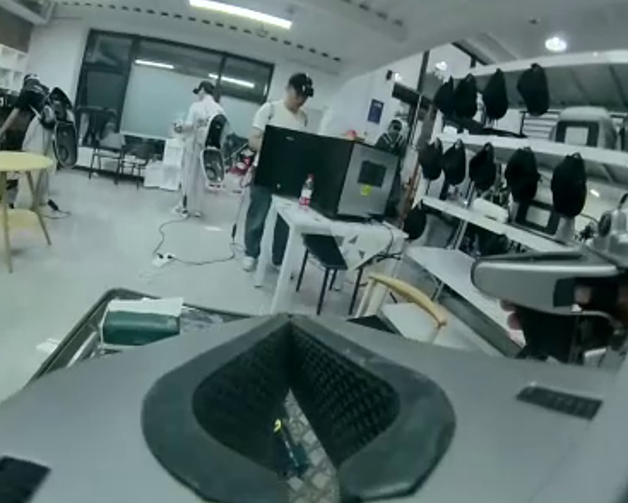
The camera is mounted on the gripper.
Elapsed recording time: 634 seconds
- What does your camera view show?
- It shows a bright indoor workspace seen past dark gripper jaws, with several people, a white table holding a large dark box, and shelves hung with black items.
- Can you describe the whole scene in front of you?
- I see a white-floored room with several people standing around, some wearing gear on their heads. A white table holds a large black box and a bottle with a red label, and white shelves on the right have rows of dark items hanging from them. My gripper fills the foreground, and a round yellowish table stands on the left.
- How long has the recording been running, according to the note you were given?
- The recording has been running for 634 seconds.
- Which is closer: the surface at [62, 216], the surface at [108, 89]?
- the surface at [62, 216]
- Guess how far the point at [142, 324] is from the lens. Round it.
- 0.5 m
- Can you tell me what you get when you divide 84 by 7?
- It's 12.
